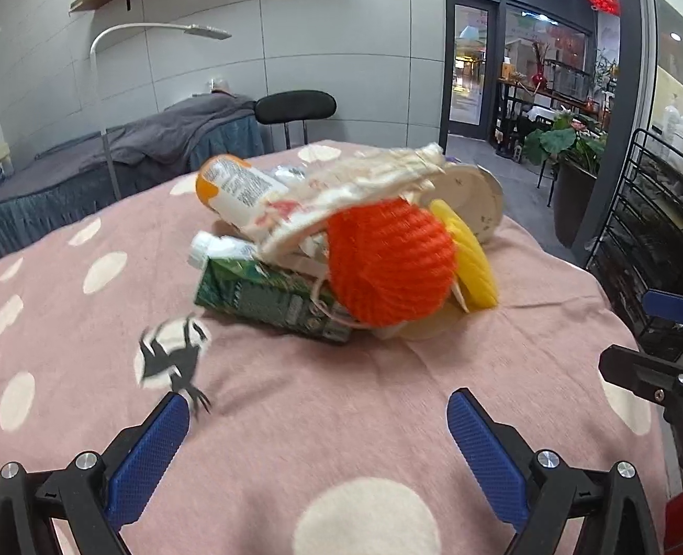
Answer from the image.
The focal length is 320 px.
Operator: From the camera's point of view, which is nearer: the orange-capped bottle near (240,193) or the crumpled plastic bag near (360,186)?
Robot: crumpled plastic bag
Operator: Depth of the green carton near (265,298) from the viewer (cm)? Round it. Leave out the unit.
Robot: 22
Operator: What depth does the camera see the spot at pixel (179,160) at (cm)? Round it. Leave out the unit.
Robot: 74
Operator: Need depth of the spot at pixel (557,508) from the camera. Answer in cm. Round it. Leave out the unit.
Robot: 5
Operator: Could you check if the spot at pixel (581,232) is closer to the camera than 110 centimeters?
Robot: no
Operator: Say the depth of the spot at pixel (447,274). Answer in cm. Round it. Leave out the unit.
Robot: 16
